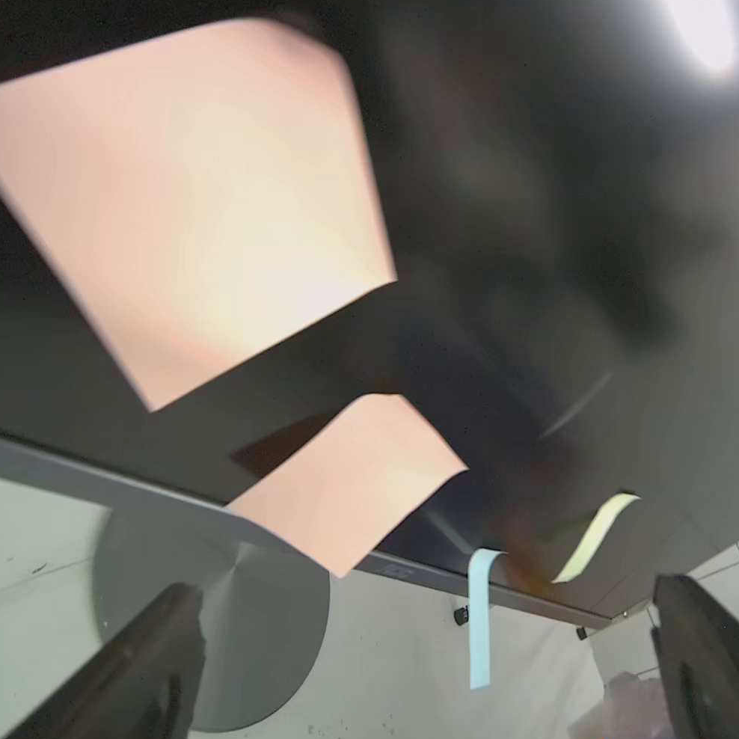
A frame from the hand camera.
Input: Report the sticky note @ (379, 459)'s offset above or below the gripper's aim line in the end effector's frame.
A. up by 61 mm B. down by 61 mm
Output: B
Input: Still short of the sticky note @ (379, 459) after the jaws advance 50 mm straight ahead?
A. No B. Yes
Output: B
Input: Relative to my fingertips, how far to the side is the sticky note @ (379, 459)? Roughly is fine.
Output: left by 9 mm
